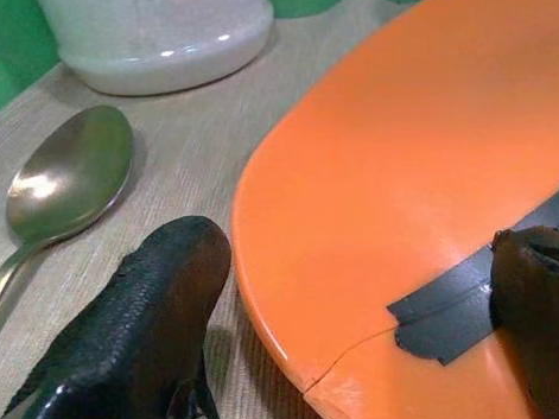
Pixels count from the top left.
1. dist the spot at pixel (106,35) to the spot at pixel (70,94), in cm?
3.8 centimetres.
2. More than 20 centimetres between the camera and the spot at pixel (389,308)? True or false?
False.
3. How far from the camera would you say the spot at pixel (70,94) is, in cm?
24.0 centimetres.
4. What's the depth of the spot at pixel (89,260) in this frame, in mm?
148 millimetres.
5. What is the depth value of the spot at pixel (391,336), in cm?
9.9 centimetres.
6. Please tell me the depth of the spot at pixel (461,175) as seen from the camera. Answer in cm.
13.2 centimetres.
